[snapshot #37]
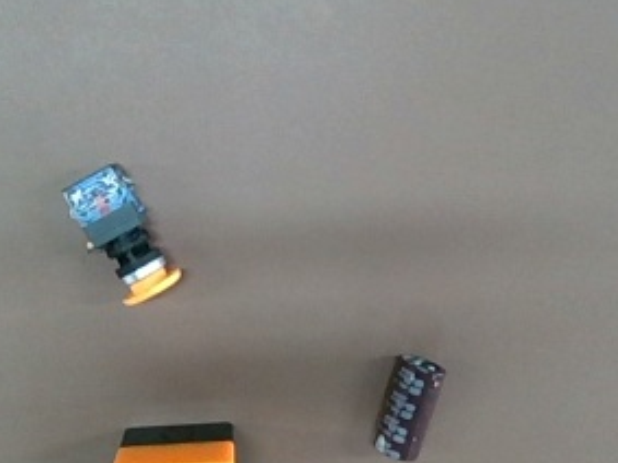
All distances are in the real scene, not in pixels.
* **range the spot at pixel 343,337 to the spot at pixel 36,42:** 10 inches
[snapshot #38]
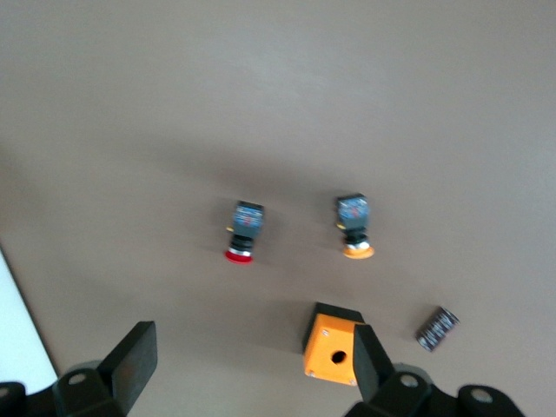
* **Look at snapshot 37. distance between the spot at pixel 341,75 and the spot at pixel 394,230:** 4 inches
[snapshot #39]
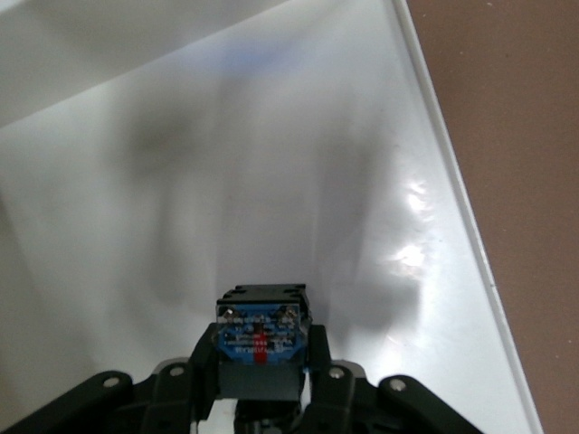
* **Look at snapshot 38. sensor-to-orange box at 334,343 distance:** 17 inches
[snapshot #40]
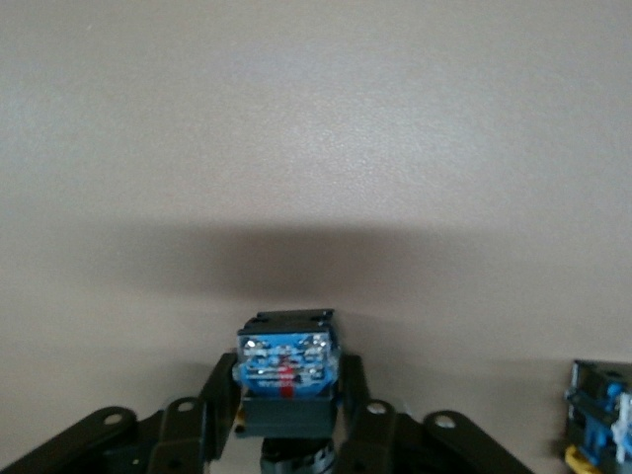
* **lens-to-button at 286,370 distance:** 5 inches
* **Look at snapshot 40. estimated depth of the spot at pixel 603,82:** 6 inches
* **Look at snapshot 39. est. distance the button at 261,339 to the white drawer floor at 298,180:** 3 inches
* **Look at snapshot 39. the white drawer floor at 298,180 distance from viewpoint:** 6 inches
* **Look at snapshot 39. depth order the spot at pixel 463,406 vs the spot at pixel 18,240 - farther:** The spot at pixel 18,240
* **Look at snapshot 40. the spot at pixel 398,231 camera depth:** 6 inches
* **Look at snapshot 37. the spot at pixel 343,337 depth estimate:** 21 inches
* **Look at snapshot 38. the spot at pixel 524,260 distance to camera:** 19 inches
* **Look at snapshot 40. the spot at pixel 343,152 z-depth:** 6 inches
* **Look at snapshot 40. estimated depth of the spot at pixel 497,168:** 6 inches
